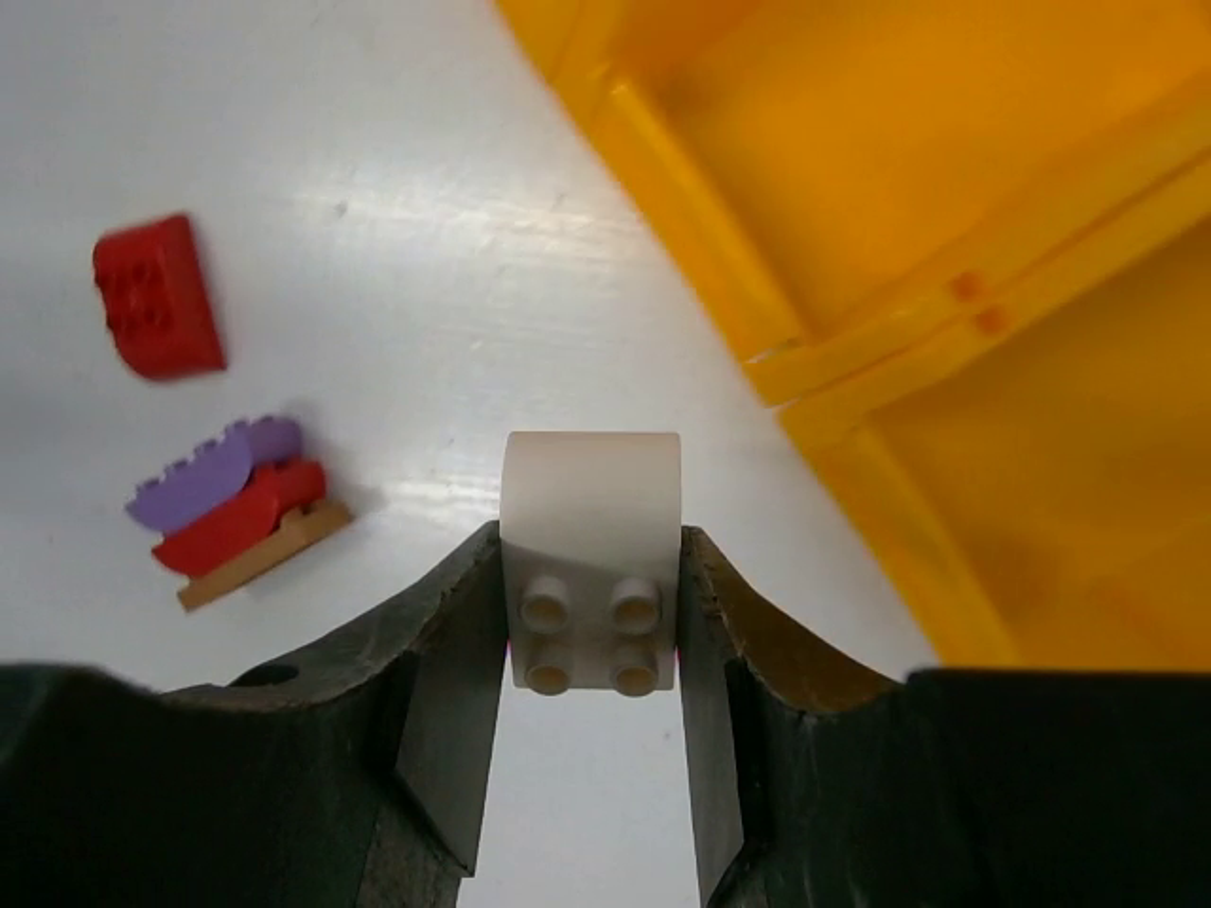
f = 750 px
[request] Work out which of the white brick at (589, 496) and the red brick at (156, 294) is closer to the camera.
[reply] white brick
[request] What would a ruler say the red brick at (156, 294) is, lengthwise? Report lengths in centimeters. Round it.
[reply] 6
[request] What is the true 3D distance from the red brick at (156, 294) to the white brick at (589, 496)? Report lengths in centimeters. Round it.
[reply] 23
